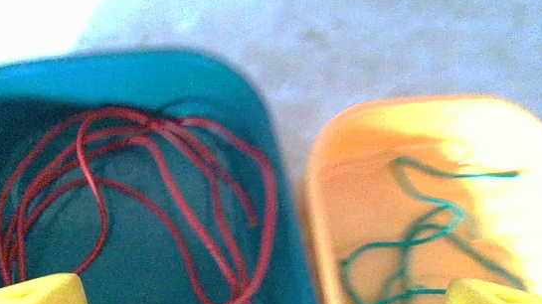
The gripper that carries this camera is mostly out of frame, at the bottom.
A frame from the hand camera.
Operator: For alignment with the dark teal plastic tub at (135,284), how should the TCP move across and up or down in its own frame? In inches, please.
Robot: 3 inches left; 4 inches down
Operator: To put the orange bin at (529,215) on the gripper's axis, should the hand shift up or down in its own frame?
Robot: down
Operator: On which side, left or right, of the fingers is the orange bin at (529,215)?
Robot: right
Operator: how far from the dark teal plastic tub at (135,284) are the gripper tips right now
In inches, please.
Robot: approximately 6 inches
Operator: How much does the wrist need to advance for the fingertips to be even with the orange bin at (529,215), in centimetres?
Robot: approximately 14 centimetres
